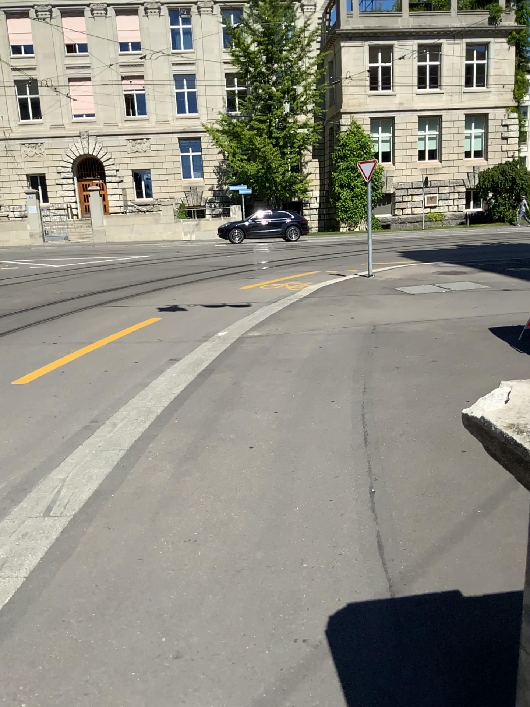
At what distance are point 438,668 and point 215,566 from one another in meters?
0.95

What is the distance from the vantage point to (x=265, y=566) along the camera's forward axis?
7.77 ft

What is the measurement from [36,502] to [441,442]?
2295 mm

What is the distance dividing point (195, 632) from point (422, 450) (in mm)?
1830

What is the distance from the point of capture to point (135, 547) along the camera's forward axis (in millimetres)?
2604

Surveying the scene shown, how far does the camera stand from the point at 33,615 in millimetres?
2193

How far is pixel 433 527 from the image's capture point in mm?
2578

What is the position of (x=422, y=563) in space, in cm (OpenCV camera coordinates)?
(62, 84, 233)

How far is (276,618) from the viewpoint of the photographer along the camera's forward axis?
206 cm

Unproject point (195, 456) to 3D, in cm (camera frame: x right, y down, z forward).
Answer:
(-42, 63, 354)

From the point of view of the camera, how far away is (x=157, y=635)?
2.02 m

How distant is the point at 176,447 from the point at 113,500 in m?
0.68

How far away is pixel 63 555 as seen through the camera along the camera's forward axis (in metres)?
2.60

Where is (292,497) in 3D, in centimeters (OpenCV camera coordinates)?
(13, 73, 293)

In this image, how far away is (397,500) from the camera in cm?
284

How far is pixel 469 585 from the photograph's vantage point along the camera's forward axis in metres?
2.18

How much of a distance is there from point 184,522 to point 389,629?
1.14 meters
